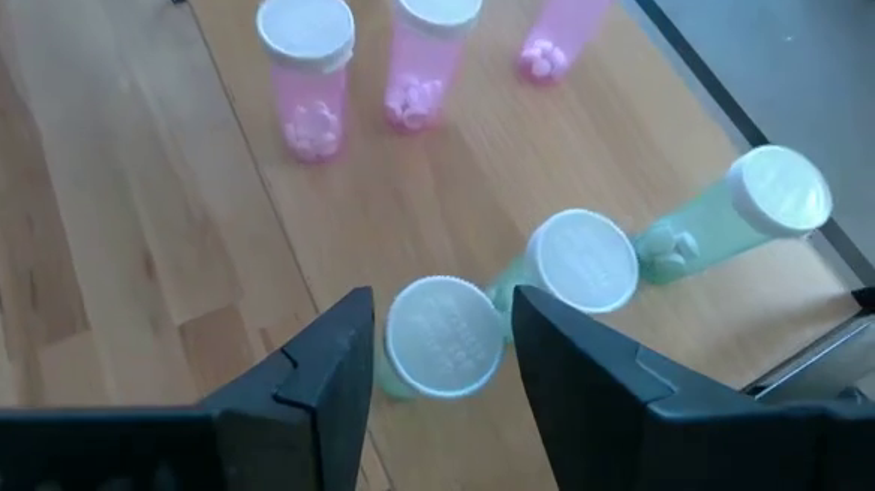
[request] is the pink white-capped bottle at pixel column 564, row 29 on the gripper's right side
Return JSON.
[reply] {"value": true}
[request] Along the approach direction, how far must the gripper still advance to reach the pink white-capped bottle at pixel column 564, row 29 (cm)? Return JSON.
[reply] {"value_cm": 10.9}
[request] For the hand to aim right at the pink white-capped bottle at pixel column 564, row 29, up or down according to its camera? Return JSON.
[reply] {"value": "up"}
